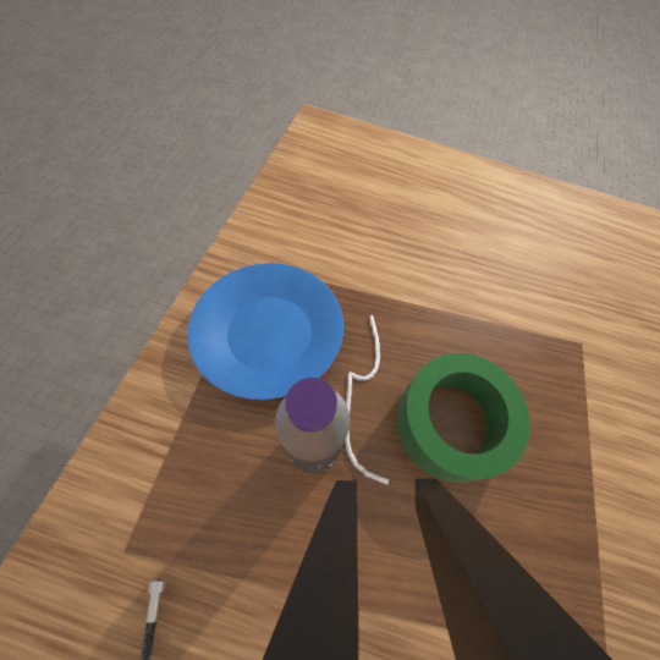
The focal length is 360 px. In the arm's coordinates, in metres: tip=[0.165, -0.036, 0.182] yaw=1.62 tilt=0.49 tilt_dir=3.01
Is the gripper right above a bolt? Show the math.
Bolt: pixel (152, 616)
Spot straight below the gripper: (345, 502)
Offset right in the image ≈ -0.148 m
Offset up in the image ≈ -0.076 m
Image right, in the arm's axes = (cos(yaw), sin(yaw)) = (cos(1.62), sin(1.62)) = (-0.049, 0.999)
Image up, in the arm's axes = (-sin(yaw), cos(yaw)) = (-0.999, -0.049)
Move = offset right × image right + offset up × image up = -0.148 × (-0.049, 0.999) + (-0.076) × (-0.999, -0.049) = (0.083, -0.144) m
Goal = tip + move = (0.165, -0.036) + (0.083, -0.144) = (0.248, -0.180) m
Length of the move = √(0.083² + (-0.144)²) = 0.166 m
Lined up (within 0.02 m)? 0.166 ≥ 0.02, so no
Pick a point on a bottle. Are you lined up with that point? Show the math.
Bottle: pixel (312, 416)
Spot straight below the gripper: (345, 502)
Offset right in the image ≈ -0.029 m
Offset up in the image ≈ 0.043 m
Image right, in the arm's axes = (cos(yaw), sin(yaw)) = (cos(1.62), sin(1.62)) = (-0.049, 0.999)
Image up, in the arm's axes = (-sin(yaw), cos(yaw)) = (-0.999, -0.049)
Move = offset right × image right + offset up × image up = -0.029 × (-0.049, 0.999) + 0.043 × (-0.999, -0.049) = (-0.042, -0.031) m
Goal = tip + move = (0.165, -0.036) + (-0.042, -0.031) = (0.123, -0.067) m
Length of the move = √((-0.042)² + (-0.031)²) = 0.052 m
Lined up (within 0.02 m)? 0.052 ≥ 0.02, so no
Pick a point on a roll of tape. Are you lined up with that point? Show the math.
Roll of tape: pixel (493, 403)
Spot straight below the gripper: (345, 502)
Offset right in the image ≈ 0.146 m
Offset up in the image ≈ 0.086 m
Image right, in the arm's axes = (cos(yaw), sin(yaw)) = (cos(1.62), sin(1.62)) = (-0.049, 0.999)
Image up, in the arm's axes = (-sin(yaw), cos(yaw)) = (-0.999, -0.049)
Move = offset right × image right + offset up × image up = 0.146 × (-0.049, 0.999) + 0.086 × (-0.999, -0.049) = (-0.093, 0.142) m
Goal = tip + move = (0.165, -0.036) + (-0.093, 0.142) = (0.072, 0.106) m
Length of the move = √((-0.093)² + 0.142²) = 0.170 m
Lined up (within 0.02 m)? 0.170 ≥ 0.02, so no
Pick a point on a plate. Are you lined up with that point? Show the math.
Plate: pixel (264, 330)
Spot straight below the gripper: (345, 502)
Offset right in the image ≈ -0.089 m
Offset up in the image ≈ 0.172 m
Image right, in the arm's axes = (cos(yaw), sin(yaw)) = (cos(1.62), sin(1.62)) = (-0.049, 0.999)
Image up, in the arm's axes = (-sin(yaw), cos(yaw)) = (-0.999, -0.049)
Move = offset right × image right + offset up × image up = -0.089 × (-0.049, 0.999) + 0.172 × (-0.999, -0.049) = (-0.167, -0.097) m
Goal = tip + move = (0.165, -0.036) + (-0.167, -0.097) = (-0.002, -0.133) m
Length of the move = √((-0.167)² + (-0.097)²) = 0.193 m
Lined up (within 0.02 m)? 0.193 ≥ 0.02, so no
